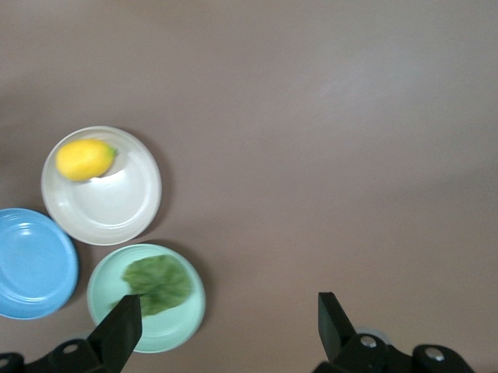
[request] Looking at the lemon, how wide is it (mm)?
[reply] around 60 mm
